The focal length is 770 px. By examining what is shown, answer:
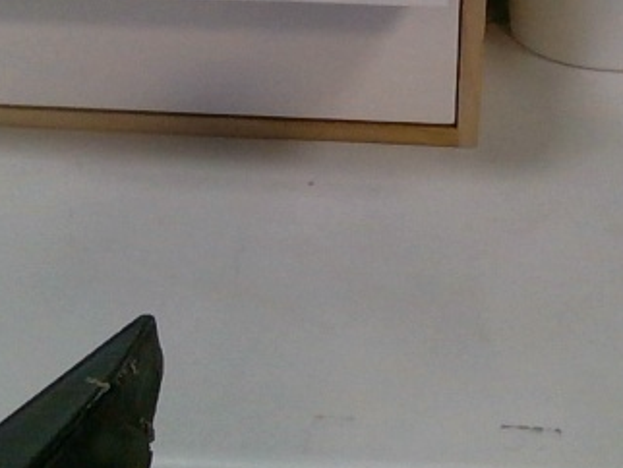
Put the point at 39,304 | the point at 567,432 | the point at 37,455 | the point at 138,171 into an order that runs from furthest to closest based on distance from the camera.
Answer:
the point at 138,171
the point at 39,304
the point at 567,432
the point at 37,455

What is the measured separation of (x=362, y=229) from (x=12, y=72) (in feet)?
0.740

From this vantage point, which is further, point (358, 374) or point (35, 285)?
point (35, 285)

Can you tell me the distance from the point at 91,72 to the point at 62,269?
5.09 inches

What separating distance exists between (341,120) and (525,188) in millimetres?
109

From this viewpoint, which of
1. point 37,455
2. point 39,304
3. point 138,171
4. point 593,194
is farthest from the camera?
point 138,171

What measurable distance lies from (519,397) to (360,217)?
13.1cm

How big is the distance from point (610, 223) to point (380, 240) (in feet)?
0.367

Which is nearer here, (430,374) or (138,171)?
(430,374)

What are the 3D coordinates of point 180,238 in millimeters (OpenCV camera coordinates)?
(-61, 2, 376)

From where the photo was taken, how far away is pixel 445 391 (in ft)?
0.937

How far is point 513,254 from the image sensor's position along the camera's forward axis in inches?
13.64

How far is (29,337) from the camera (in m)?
0.329

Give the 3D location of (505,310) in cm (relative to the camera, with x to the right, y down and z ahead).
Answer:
(8.1, 3.2, 31.7)

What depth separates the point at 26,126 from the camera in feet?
1.557

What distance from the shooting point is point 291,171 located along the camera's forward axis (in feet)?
1.366

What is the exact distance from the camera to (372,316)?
1.057 feet

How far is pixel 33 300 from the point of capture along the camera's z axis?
1.142ft

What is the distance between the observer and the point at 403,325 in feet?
1.034

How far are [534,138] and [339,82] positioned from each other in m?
0.117

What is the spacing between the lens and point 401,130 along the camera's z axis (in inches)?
16.76

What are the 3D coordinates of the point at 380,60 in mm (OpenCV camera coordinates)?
(37, -92, 401)

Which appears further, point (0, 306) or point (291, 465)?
point (0, 306)
